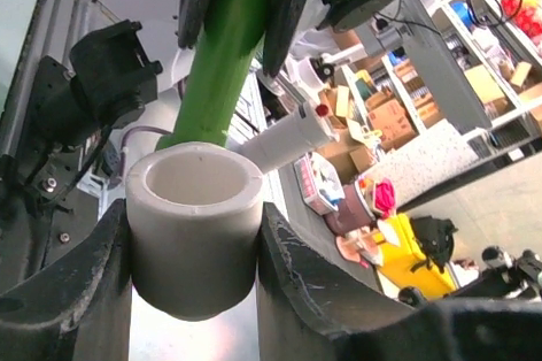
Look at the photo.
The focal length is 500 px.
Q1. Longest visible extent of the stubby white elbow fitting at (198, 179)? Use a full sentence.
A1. Tip to tip, the stubby white elbow fitting at (198, 179) measures about 5 centimeters.

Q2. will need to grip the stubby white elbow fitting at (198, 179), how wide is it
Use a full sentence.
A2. The width of the stubby white elbow fitting at (198, 179) is 3 centimeters.

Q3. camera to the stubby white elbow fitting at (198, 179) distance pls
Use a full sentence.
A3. Measured from the camera, the stubby white elbow fitting at (198, 179) is 13 centimeters away.

